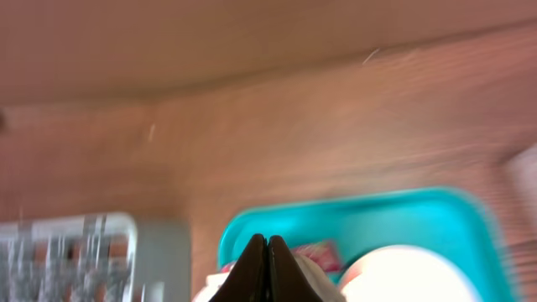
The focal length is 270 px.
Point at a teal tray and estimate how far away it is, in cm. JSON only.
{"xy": [431, 218], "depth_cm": 30.4}
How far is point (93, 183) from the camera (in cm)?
44.5
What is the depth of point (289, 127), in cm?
38.5
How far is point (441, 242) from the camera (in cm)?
29.5
